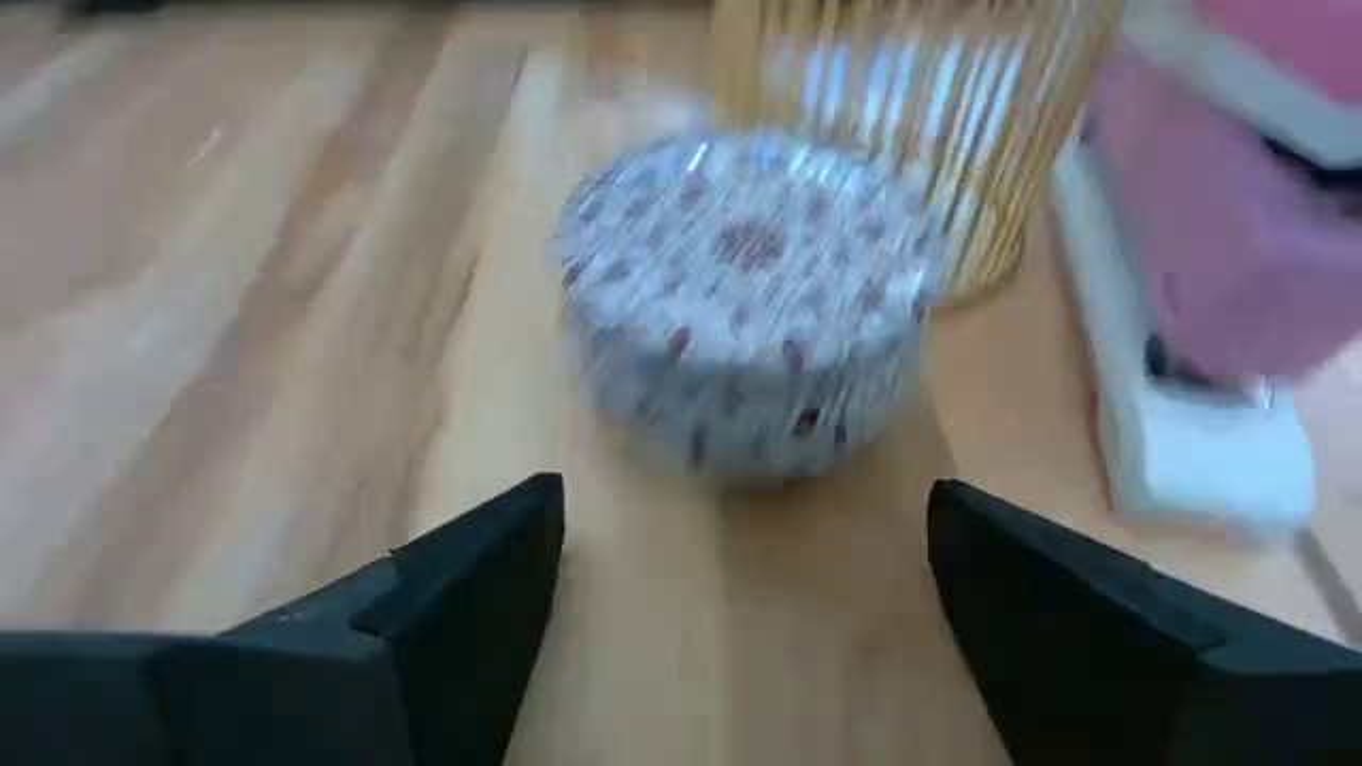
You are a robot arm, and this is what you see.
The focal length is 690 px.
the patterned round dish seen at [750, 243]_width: 5.7 centimetres
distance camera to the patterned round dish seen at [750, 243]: 11.0 centimetres
